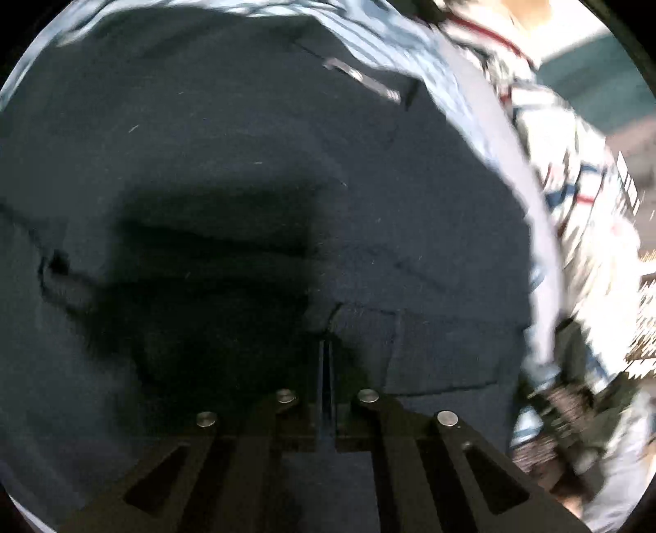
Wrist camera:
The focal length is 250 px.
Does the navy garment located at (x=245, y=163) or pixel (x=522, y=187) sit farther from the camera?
Pixel (x=522, y=187).
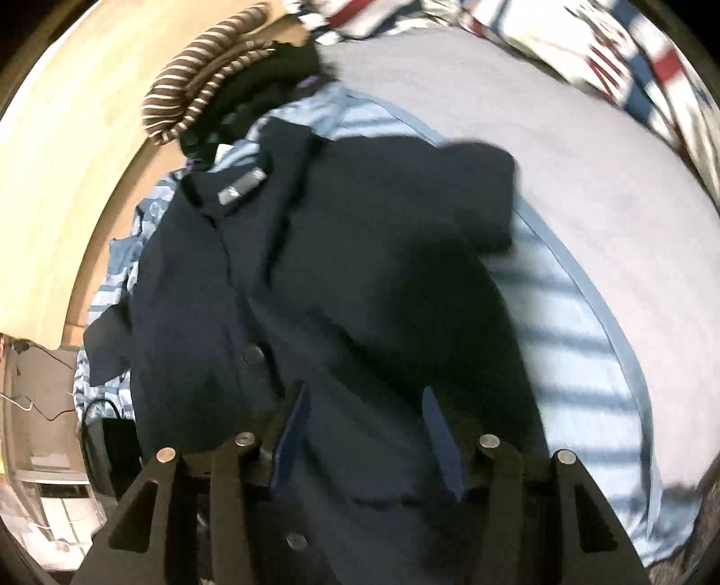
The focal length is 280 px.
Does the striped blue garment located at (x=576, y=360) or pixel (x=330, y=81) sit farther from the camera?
Pixel (x=330, y=81).
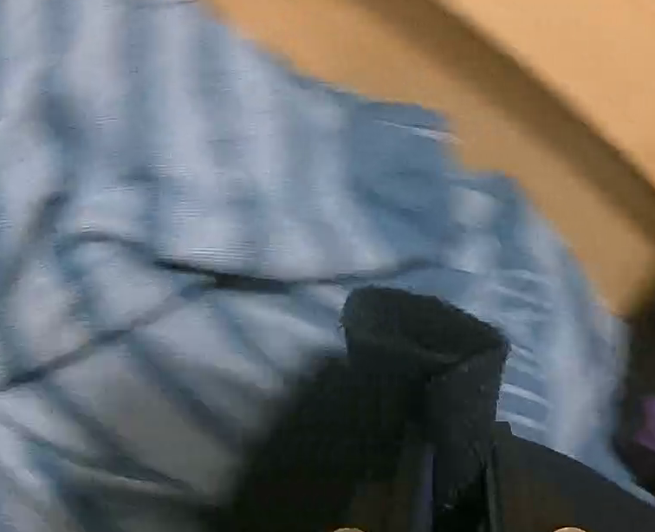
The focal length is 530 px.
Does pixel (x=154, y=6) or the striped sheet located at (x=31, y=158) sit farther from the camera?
Pixel (x=154, y=6).
